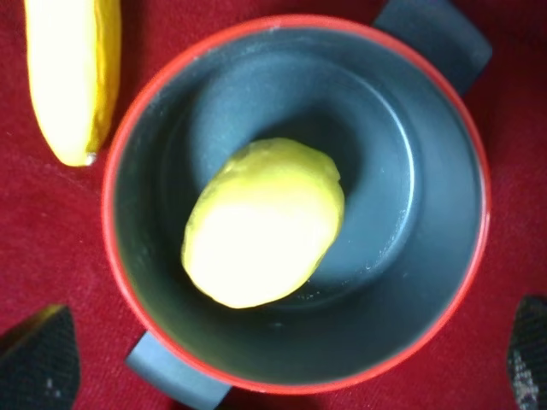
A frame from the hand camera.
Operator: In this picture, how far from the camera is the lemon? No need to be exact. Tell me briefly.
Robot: The depth is 21 centimeters.
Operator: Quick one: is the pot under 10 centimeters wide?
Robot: no
